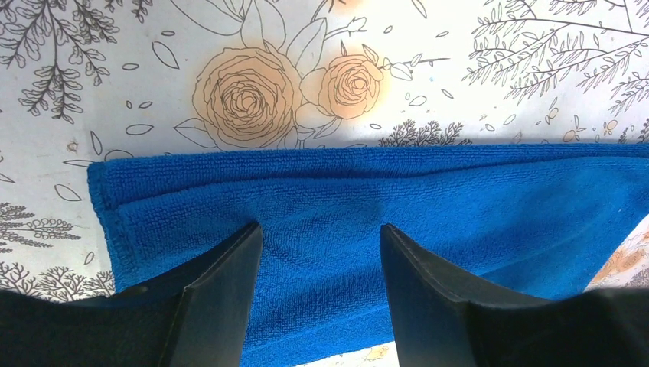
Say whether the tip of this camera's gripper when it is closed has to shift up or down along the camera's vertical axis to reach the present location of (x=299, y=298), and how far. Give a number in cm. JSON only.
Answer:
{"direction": "down", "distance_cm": 3.7}

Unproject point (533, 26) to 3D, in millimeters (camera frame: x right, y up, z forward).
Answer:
(93, 71, 145)

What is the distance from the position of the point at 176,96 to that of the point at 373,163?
0.269 ft

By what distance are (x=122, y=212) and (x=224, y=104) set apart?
0.172 feet

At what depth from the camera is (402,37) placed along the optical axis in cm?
12.8

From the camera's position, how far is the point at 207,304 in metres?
0.082

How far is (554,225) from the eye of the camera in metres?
0.211

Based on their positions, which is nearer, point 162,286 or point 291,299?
point 162,286

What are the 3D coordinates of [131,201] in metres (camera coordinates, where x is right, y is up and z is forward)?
(-0.069, -0.005, 0.115)

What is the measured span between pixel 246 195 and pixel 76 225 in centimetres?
6.6

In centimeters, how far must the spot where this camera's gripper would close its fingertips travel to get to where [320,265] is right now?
2.3

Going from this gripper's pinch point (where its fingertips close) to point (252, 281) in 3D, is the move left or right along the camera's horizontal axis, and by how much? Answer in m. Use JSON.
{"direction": "left", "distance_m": 0.027}

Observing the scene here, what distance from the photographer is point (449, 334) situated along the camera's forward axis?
67mm

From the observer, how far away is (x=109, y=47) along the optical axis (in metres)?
0.100

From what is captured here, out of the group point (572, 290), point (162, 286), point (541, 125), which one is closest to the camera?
point (162, 286)

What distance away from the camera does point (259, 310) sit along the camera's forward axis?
0.160 meters

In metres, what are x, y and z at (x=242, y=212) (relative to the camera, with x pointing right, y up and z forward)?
(-0.033, -0.011, 0.132)

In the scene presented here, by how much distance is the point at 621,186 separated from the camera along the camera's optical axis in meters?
0.213

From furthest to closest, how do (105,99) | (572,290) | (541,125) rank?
(572,290)
(541,125)
(105,99)

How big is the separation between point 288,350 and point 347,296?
4.8 cm

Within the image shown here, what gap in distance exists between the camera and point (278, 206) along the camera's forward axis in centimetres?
13.7

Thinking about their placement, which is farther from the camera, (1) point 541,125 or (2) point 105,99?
(1) point 541,125

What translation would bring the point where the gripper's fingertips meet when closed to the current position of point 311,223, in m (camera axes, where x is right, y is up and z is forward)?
(-0.004, 0.003, -0.001)

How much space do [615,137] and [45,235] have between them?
12.11 inches

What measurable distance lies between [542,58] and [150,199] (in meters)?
0.183

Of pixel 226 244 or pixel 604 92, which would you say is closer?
pixel 226 244

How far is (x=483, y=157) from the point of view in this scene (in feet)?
0.542
